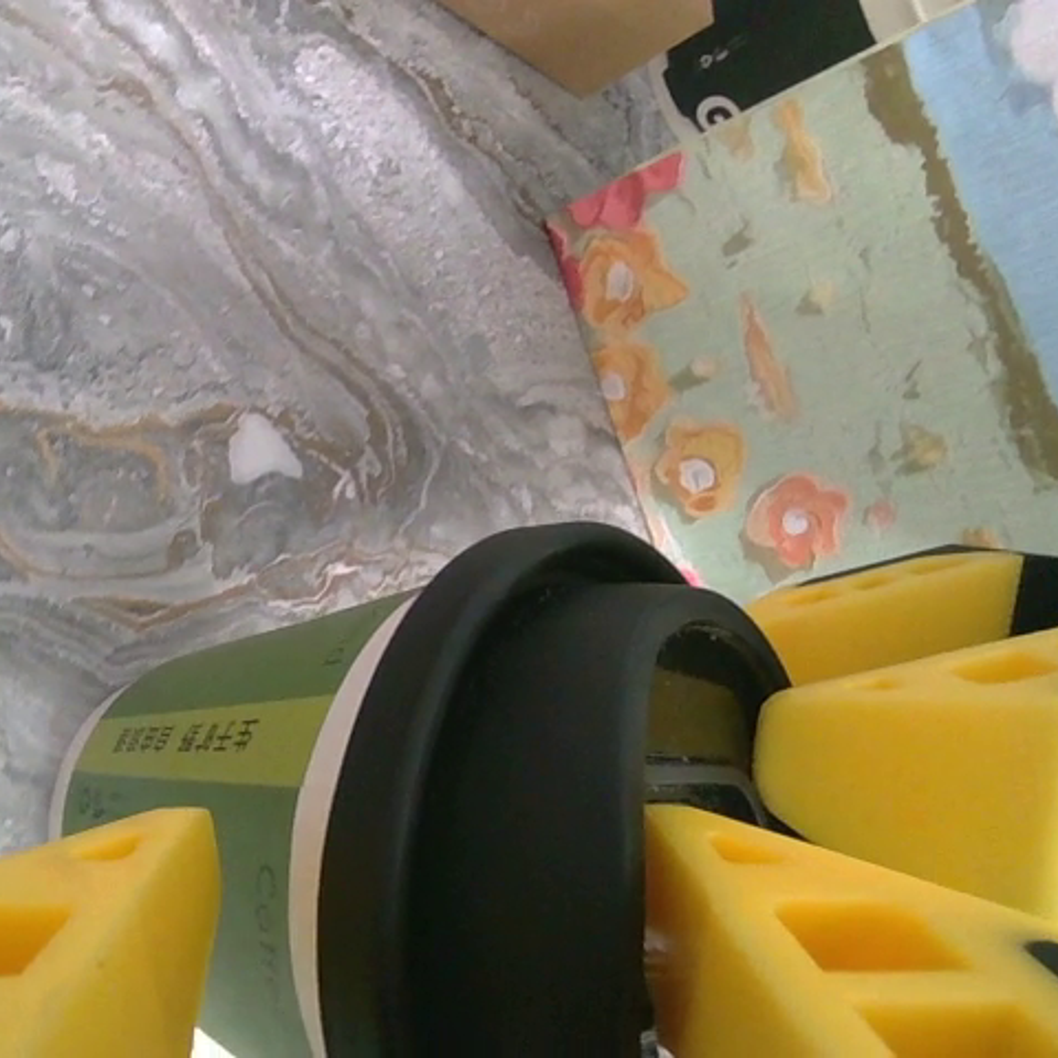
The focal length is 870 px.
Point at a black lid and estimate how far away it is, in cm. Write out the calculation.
Pixel: (483, 838)
Opposite edges: (351, 745), (642, 859)
Size in pixels = sqrt((642 - 351)^2 + (859 - 745)^2) = 313 px
Actual size: about 3.2 cm
Distance = focal length * actual size / size in pixels = 870 * 3.2 / 313 = 8.9 cm
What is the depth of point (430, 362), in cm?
26.6
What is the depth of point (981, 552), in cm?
16.2
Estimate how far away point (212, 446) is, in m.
0.21
